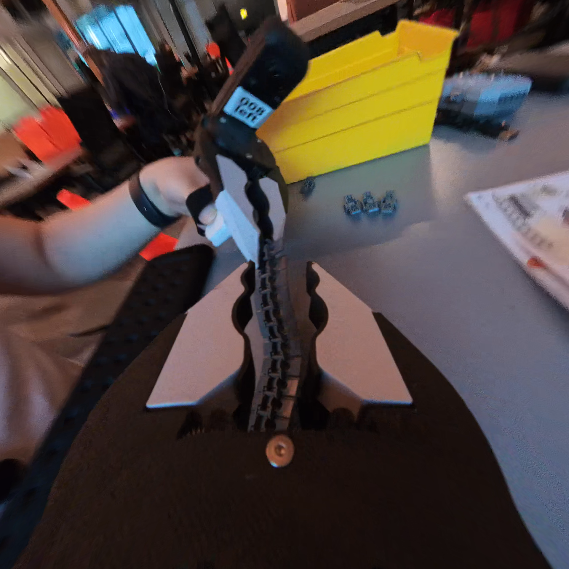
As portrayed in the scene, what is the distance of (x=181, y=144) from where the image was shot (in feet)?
10.440

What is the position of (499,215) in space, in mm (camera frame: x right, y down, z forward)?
(181, -58, 201)

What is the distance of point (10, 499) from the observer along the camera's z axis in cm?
16.1

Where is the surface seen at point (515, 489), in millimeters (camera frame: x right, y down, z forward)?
(102, 90, 105)

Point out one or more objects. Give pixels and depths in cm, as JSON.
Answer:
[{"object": "yellow bin", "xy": [363, 110], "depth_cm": 28.1}, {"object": "black perforated mat", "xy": [148, 308], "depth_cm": 24.7}, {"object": "open instruction booklet", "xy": [523, 228], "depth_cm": 18.4}, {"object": "wide grey tabletop", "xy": [431, 308], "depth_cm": 17.0}]

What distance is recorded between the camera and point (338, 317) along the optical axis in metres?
0.092

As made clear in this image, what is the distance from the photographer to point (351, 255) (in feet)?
0.753

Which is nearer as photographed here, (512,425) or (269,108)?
(512,425)

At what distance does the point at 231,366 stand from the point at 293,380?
7.8cm

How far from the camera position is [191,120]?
3313mm

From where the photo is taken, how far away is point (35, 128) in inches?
79.60

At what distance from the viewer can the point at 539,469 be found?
10.7 centimetres

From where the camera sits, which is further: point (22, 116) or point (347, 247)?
point (22, 116)

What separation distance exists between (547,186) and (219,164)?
0.277 metres

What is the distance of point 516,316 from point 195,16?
7332 millimetres

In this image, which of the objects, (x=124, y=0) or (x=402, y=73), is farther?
(x=124, y=0)

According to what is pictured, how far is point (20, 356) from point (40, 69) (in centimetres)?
727.0

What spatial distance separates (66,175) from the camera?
198.5 centimetres
